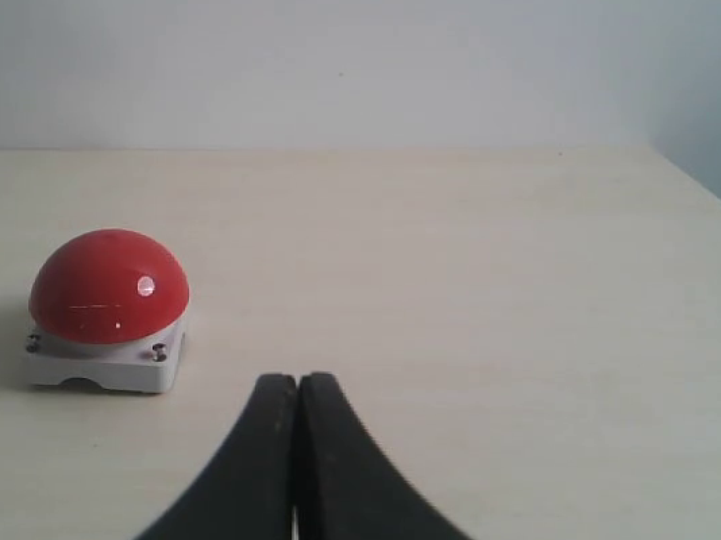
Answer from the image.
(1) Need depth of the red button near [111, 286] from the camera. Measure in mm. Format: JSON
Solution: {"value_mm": 355}
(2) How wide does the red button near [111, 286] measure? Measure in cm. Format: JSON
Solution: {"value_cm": 8.5}
